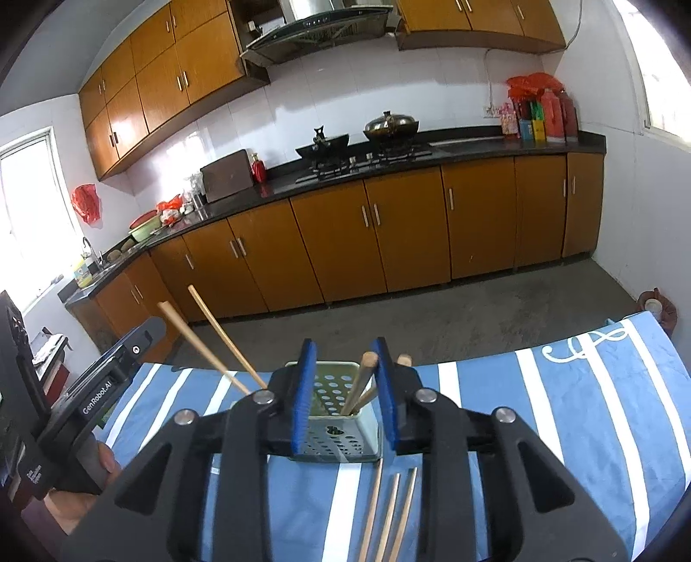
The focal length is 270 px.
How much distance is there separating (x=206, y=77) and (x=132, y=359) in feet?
5.526

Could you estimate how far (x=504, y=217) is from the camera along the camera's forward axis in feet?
3.988

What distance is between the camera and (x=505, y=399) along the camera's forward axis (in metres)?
0.294

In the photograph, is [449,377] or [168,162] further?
[168,162]

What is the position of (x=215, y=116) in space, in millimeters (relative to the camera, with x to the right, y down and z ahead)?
(-950, -1217, 1514)

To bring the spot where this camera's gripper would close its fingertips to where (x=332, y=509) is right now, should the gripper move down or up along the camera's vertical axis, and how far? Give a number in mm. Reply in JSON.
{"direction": "down", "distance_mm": 235}

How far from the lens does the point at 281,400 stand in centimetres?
7.7

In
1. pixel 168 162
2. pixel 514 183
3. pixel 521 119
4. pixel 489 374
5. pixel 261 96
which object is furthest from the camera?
pixel 168 162

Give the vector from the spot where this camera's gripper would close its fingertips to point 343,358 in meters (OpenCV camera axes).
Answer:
(-0.006, 0.343, 1.160)

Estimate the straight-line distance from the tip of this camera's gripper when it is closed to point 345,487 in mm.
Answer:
249

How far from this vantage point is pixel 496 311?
4.109ft

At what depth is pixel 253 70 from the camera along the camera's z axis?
1.134 m

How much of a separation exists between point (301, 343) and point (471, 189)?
4.033ft

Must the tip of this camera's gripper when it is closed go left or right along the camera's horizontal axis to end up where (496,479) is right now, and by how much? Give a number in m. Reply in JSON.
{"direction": "right", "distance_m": 0.039}

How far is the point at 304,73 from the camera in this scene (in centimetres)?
134.4

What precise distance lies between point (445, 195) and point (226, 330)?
5.322 feet

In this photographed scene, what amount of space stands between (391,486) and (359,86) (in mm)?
1885

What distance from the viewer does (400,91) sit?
137.2cm

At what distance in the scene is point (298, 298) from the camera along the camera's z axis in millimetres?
1609

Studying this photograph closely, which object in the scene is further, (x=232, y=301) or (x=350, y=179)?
(x=232, y=301)

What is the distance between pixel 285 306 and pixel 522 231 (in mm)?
1516

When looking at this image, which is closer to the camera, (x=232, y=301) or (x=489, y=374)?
(x=489, y=374)

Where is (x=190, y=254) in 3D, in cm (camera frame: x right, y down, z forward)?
(-97.8, -17.3, 148.3)

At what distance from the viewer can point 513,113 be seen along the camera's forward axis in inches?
48.62

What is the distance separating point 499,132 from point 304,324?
1855 mm

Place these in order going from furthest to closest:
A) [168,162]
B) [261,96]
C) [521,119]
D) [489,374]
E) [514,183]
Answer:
[168,162]
[261,96]
[521,119]
[514,183]
[489,374]

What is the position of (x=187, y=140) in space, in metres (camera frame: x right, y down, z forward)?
(-1.240, -1.116, 1.606)
